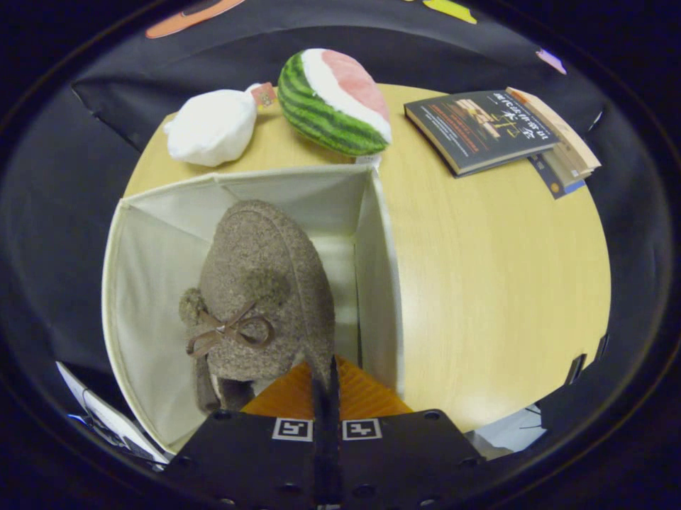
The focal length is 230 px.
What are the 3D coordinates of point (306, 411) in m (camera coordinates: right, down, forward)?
(-0.014, 0.078, 0.076)

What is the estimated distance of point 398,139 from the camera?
331mm

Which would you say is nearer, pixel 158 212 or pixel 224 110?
pixel 158 212

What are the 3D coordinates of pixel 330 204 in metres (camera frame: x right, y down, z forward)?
(-0.008, -0.044, 0.170)

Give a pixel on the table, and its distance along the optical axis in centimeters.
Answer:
[496,283], 26.8 centimeters

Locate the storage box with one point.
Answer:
(379,283)

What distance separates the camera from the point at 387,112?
0.797ft

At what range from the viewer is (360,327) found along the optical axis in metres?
0.239

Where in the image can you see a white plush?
(213, 126)

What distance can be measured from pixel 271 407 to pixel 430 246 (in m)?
0.268

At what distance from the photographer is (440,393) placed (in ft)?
0.755

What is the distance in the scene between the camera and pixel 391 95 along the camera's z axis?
0.366 meters

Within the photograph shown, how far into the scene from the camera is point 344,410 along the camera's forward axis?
0.078 metres

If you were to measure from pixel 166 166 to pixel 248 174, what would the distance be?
37.2 cm

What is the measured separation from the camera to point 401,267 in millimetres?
274

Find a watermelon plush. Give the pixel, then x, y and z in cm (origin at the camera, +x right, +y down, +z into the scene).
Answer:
(333,99), at (-0.6, -21.0, 20.7)

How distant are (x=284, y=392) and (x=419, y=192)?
0.312 meters

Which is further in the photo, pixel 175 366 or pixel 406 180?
pixel 406 180

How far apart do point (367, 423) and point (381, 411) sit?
17 millimetres

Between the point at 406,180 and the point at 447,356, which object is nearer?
the point at 447,356

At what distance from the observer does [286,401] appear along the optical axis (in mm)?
84
